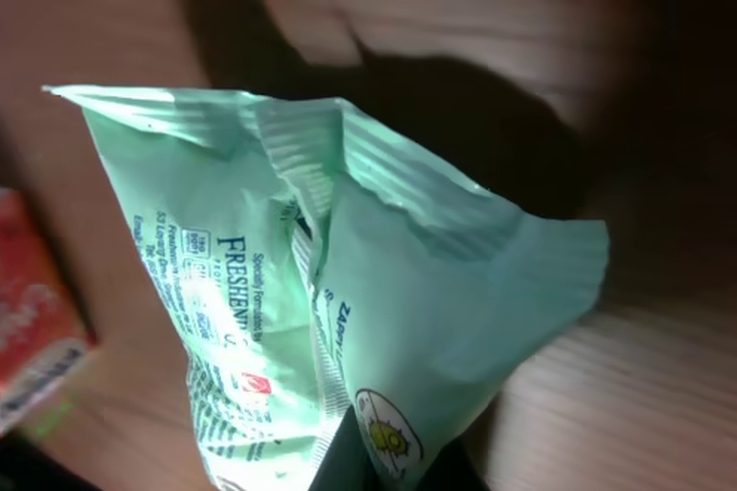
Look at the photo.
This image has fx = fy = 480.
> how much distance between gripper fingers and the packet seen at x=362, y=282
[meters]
about 0.043 meters
